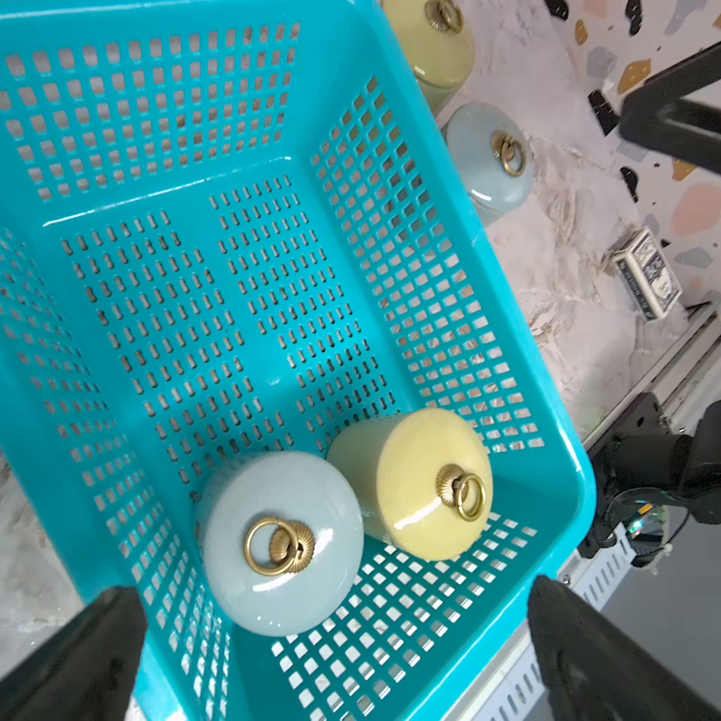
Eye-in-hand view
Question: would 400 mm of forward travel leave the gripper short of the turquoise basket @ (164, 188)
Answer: No.

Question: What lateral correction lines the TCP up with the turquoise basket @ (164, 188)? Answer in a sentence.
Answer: Seen from the wrist camera, the turquoise basket @ (164, 188) is offset from the fingertips by 11.7 cm to the left.

